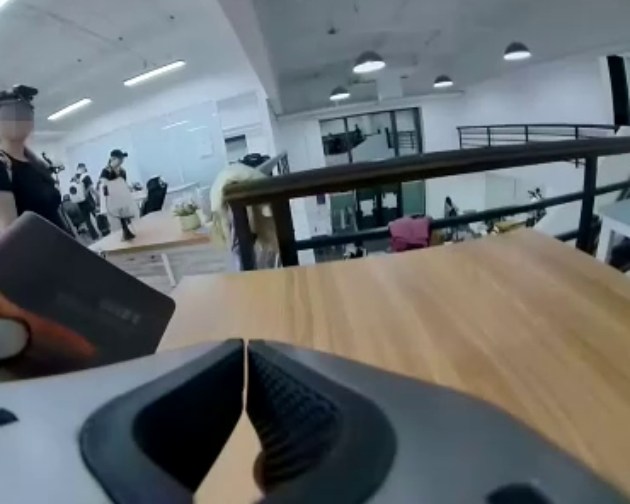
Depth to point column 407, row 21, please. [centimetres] Close to 371 centimetres.
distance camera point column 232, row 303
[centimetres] About 61 centimetres.
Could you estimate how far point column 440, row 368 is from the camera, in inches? I'd say 16 inches.
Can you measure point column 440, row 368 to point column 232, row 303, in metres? I'd say 0.46 metres.
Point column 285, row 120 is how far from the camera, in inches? That's 239 inches.
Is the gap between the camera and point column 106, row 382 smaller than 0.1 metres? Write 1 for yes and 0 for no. 1
